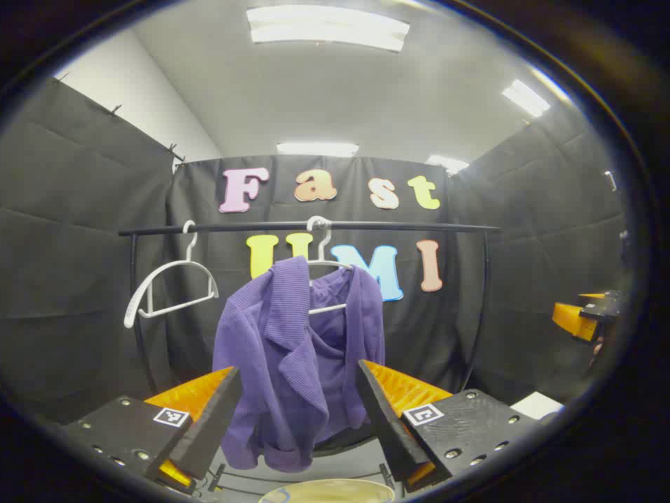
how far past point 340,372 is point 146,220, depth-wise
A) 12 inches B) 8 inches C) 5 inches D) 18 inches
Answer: D) 18 inches
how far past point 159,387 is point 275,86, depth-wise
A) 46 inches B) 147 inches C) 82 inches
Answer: A) 46 inches
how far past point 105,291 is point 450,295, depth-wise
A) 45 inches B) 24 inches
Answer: B) 24 inches
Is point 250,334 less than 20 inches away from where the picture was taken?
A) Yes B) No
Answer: A) Yes
